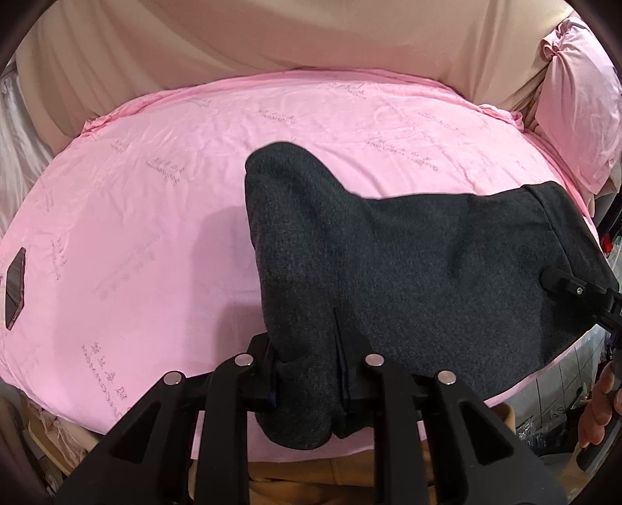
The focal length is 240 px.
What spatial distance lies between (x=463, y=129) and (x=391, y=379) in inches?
21.41

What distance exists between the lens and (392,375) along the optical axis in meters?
0.066

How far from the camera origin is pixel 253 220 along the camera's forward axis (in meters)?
0.132

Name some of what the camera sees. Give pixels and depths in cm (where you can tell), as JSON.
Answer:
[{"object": "dark phone", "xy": [15, 287]}, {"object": "pink bed sheet", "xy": [155, 214], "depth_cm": 23.4}, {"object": "pink pillow", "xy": [579, 116]}]

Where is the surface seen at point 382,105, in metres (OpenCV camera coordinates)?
(0.148, -0.306, 0.408)

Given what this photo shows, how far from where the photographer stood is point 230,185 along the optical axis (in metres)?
0.257

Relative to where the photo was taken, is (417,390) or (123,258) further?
(123,258)

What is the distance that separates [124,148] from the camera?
34.8 cm

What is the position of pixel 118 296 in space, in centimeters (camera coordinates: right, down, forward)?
(-18.5, 4.1, 17.3)

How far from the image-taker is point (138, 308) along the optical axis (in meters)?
0.169

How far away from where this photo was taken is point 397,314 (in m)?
0.141

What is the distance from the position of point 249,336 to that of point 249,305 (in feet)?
0.081

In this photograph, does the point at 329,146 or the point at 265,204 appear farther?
the point at 329,146

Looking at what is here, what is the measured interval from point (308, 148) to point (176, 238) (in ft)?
0.660

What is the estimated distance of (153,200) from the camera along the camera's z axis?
0.810 feet

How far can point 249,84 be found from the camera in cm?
46.3

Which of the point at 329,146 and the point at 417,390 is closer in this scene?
the point at 417,390

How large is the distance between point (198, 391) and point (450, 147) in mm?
445
